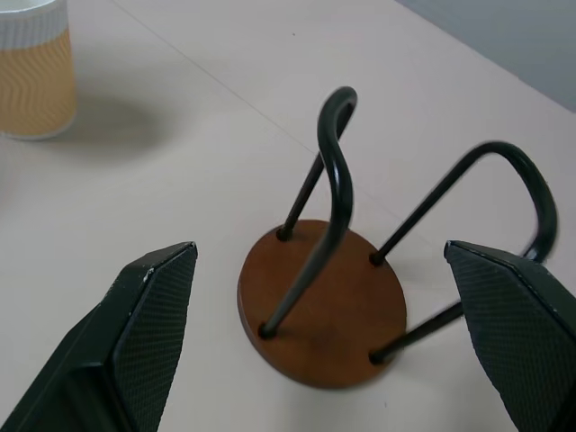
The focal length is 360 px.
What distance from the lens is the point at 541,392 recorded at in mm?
65

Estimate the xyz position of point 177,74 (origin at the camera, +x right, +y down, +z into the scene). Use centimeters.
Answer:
(-9.0, -12.1, 30.2)

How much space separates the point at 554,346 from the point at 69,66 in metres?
0.256

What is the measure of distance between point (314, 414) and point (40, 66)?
0.237 metres

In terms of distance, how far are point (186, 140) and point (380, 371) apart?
0.201m

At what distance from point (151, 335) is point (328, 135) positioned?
7.3 centimetres

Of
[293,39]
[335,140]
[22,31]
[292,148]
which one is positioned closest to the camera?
[335,140]

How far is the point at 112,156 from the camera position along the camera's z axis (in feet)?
0.776

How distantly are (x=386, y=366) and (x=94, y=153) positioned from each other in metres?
0.224

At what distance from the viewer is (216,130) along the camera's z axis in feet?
0.911

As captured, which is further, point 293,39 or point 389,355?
point 293,39

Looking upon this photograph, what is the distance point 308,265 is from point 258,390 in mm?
87

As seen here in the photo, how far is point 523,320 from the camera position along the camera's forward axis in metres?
0.069

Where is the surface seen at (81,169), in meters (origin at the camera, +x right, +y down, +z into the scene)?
(-0.129, -0.030, 0.224)

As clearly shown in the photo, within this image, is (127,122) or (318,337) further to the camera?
(127,122)

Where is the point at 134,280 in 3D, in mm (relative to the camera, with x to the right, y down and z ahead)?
(-30, 13, 72)

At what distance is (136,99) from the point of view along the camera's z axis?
27.1 cm

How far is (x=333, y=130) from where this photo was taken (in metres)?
0.110

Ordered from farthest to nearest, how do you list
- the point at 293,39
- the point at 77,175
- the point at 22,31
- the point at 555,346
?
the point at 293,39, the point at 77,175, the point at 22,31, the point at 555,346

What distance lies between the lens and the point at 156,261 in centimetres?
7.9

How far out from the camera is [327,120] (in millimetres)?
112

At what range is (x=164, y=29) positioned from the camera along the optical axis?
332 millimetres

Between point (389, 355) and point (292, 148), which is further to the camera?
point (292, 148)
